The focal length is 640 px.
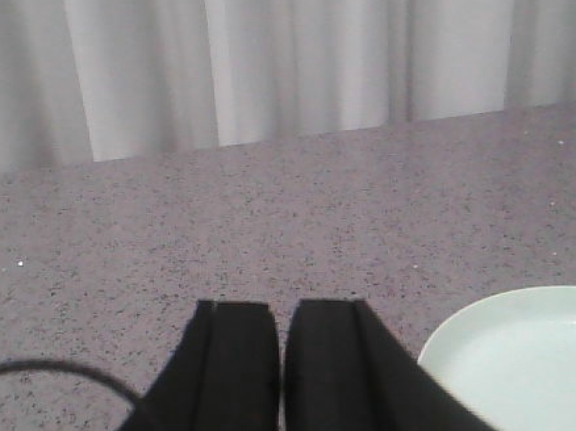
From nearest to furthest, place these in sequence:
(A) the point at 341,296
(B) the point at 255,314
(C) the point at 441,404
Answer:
(C) the point at 441,404, (B) the point at 255,314, (A) the point at 341,296

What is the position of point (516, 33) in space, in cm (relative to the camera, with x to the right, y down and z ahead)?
(23.7, -18.9, 67.0)

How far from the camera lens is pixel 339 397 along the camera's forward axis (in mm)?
90

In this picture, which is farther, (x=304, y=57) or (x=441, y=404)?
(x=304, y=57)

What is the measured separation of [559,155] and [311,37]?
0.27 meters

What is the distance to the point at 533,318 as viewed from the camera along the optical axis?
1.257 ft

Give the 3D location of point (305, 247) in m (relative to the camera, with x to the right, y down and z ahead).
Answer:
(0.013, 0.024, 0.483)

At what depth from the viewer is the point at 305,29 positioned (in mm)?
658

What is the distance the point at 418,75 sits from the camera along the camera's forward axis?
69.6cm

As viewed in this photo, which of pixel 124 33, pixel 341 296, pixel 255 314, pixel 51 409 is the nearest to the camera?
pixel 255 314

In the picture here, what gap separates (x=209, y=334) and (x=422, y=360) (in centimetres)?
25.6

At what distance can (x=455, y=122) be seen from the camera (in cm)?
68.3

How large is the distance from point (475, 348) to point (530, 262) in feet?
0.37

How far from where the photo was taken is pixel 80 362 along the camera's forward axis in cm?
38.8

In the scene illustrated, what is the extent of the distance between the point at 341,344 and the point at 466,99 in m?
0.63

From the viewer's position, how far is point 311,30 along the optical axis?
65.6 cm

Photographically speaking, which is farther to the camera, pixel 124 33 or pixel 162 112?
pixel 162 112

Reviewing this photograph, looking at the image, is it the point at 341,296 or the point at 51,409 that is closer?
the point at 51,409

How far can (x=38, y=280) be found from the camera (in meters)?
0.47

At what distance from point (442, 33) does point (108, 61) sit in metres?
0.34

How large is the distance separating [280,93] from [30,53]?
254 millimetres

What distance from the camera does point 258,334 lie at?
10.3cm

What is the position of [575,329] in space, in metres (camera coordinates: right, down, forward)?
(0.166, 0.066, 0.379)
